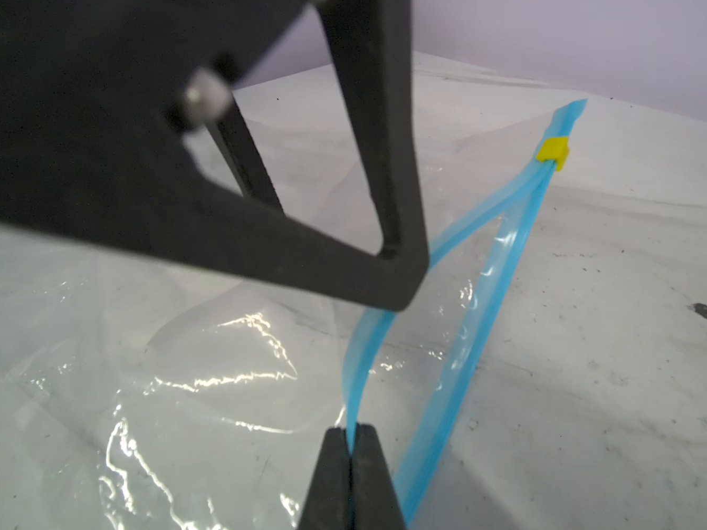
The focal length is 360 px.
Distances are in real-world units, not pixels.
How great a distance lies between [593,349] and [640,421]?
33mm

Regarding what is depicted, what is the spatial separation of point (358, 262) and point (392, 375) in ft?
0.380

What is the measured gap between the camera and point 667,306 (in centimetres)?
19.3

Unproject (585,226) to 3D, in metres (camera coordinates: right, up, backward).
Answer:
(0.158, 0.025, -0.242)

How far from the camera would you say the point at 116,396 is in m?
0.164

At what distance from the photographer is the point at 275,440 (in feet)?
0.491

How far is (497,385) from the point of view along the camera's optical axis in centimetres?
16.4

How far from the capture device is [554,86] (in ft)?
1.436

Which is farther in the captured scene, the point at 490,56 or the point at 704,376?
the point at 490,56

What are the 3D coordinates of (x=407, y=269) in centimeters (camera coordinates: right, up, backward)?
(1.2, -0.1, -7.9)

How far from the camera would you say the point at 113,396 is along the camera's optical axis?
0.164 m

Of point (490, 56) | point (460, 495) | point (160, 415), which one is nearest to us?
point (460, 495)

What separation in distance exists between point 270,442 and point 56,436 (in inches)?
3.60

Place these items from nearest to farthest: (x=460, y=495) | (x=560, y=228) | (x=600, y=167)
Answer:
(x=460, y=495), (x=560, y=228), (x=600, y=167)

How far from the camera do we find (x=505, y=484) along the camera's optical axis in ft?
0.451

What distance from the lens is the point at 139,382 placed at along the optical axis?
16.8 cm

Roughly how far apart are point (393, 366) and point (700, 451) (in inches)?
4.76

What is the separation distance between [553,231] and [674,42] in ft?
1.027

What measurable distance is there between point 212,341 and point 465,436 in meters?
0.126

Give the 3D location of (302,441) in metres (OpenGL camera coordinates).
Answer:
(-0.021, -0.067, -0.150)

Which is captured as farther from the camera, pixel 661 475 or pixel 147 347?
pixel 147 347

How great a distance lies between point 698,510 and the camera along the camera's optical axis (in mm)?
131

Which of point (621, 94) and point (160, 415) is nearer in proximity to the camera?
point (160, 415)
